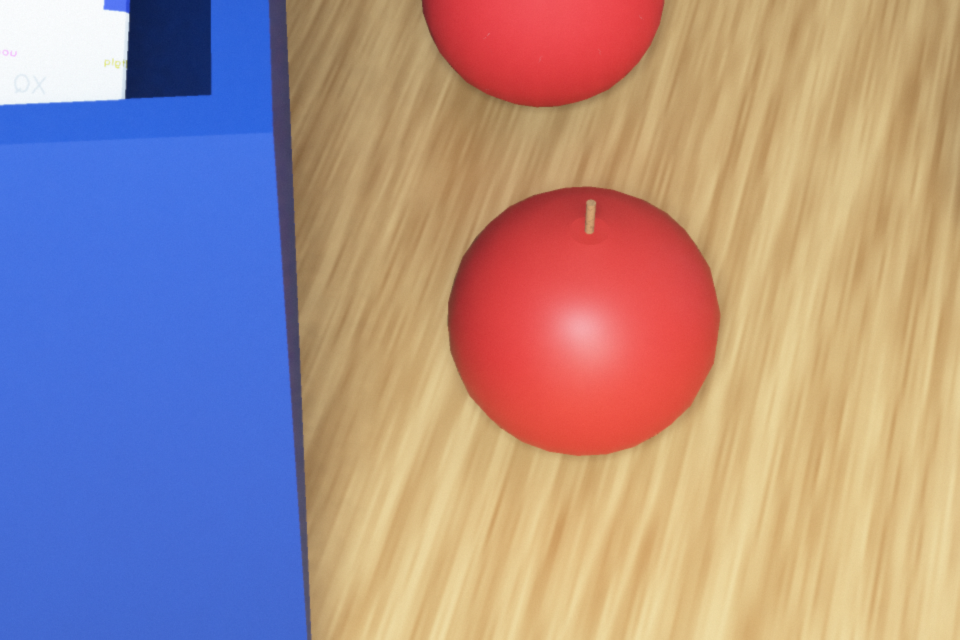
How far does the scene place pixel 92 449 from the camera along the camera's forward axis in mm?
478

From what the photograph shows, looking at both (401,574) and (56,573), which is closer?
(56,573)

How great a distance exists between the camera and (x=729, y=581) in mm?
626

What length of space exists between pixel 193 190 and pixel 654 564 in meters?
0.242

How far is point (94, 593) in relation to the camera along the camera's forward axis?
513 millimetres

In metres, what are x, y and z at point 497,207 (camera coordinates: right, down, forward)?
(0.005, -0.035, 0.725)

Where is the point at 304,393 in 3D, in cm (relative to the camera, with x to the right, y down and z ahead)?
(-5.0, 2.1, 67.1)

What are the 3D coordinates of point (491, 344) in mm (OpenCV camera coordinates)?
(3, 6, 618)

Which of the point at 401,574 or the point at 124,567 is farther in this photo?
the point at 401,574

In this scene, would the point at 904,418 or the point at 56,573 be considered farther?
the point at 904,418

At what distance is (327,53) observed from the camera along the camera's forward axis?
0.775m

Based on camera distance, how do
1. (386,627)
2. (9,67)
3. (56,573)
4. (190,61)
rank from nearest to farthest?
(9,67) → (56,573) → (386,627) → (190,61)

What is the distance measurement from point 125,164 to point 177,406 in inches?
2.62

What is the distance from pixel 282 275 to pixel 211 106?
0.039 metres

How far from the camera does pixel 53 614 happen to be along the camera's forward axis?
0.517 metres

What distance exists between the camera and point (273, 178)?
428 mm

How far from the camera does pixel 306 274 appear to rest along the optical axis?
704mm

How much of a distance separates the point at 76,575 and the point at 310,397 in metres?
0.170

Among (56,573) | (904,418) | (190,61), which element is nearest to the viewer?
(56,573)

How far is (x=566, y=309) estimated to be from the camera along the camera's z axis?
608mm

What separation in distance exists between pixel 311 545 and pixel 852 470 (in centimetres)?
15.3

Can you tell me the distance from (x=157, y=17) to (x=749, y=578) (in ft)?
0.962

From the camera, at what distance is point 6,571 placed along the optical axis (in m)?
0.505
